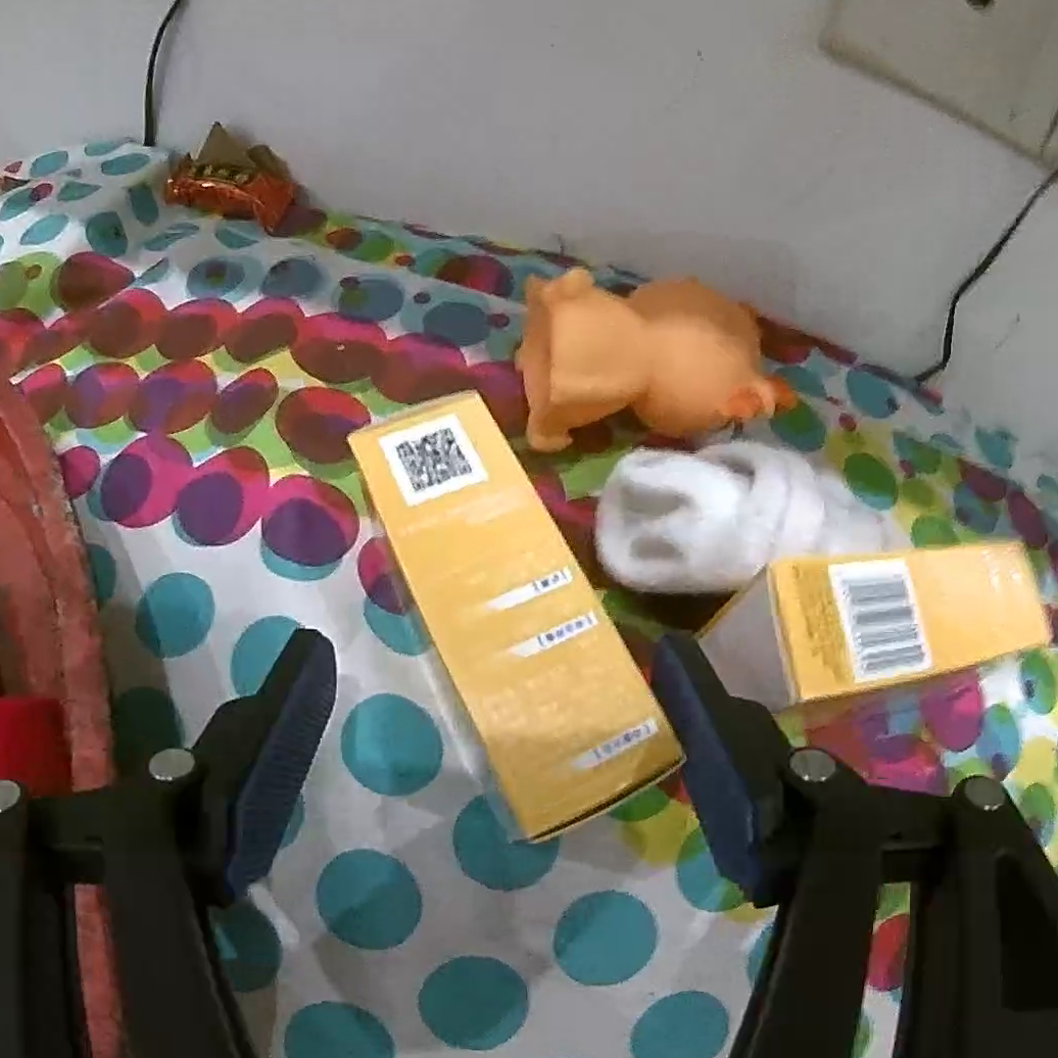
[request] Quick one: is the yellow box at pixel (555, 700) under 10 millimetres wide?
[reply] Nope.
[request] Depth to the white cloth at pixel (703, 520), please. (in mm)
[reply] Looks like 133 millimetres.
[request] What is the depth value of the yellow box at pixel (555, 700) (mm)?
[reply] Roughly 99 millimetres.
